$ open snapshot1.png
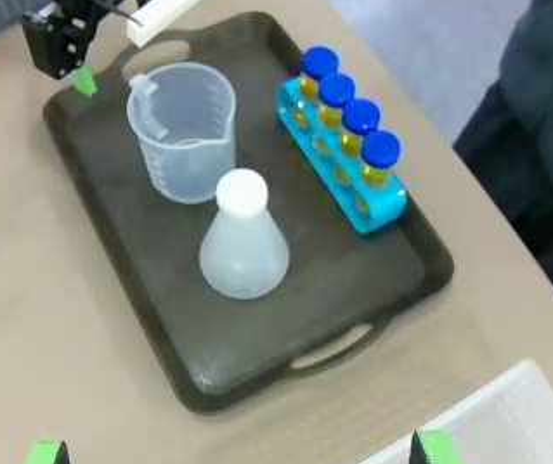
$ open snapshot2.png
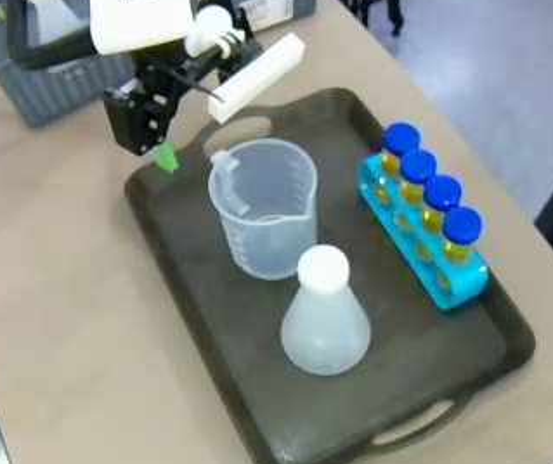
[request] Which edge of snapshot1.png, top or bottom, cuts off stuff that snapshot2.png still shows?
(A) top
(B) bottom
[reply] (A) top
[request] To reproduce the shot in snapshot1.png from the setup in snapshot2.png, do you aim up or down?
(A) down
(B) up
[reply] (A) down
